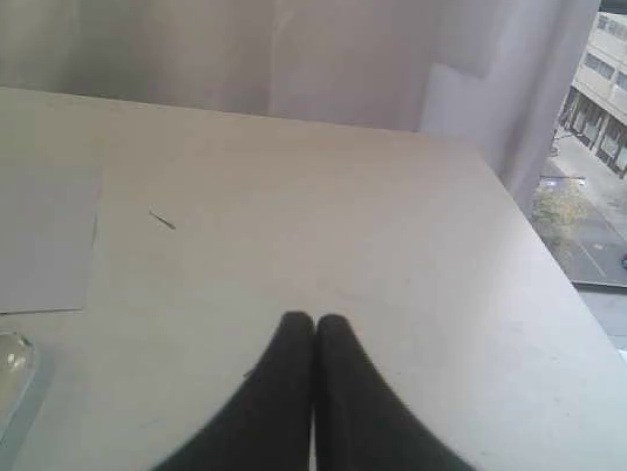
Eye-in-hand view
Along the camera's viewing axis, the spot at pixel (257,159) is 58.2 cm out.
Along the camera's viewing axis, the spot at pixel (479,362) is 37.8 cm out.
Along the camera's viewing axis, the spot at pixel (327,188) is 54.8 cm out.
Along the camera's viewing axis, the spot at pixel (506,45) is 69.3 cm out.
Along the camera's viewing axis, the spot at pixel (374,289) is 42.7 cm out.
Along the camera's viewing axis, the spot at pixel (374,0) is 65.3 cm out.
